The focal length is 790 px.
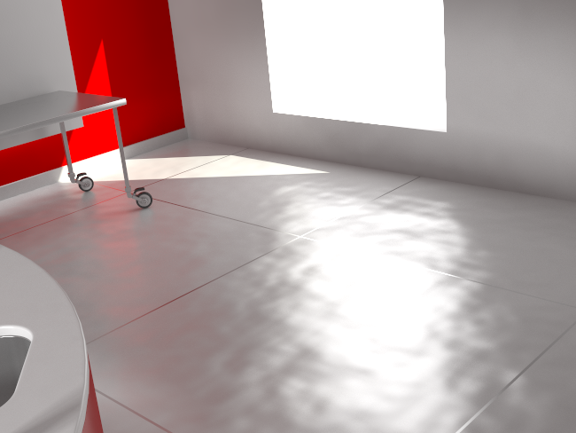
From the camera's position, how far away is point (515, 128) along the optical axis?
4293mm

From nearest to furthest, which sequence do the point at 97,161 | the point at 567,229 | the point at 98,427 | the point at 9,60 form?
the point at 98,427 < the point at 567,229 < the point at 9,60 < the point at 97,161

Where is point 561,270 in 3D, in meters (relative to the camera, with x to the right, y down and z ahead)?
(1.18, 0.23, 3.46)

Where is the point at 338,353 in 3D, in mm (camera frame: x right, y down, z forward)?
(190, 512, 2968)

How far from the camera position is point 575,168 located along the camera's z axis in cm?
414

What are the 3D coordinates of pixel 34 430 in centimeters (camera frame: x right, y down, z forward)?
(-37, 31, 113)

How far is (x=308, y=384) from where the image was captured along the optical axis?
279 cm

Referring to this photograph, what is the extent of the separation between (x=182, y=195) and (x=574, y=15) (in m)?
2.46

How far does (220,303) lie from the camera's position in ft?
11.3

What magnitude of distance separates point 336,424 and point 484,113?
7.89ft

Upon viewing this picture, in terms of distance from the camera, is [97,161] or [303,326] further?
[97,161]

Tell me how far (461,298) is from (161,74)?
3478 mm

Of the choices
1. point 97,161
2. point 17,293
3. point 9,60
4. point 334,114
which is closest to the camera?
point 17,293

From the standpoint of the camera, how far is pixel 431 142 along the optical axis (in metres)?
4.70

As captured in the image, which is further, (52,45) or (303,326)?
(52,45)

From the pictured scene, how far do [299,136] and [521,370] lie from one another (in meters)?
2.95

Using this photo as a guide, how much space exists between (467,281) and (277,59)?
102 inches

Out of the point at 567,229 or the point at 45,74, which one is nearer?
the point at 567,229

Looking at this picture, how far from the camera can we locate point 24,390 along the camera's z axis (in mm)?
1235

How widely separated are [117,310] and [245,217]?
1.17 m

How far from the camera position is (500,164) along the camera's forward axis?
4.43m

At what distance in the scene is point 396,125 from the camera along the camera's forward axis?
15.9ft

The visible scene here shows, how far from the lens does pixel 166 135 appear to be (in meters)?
6.09
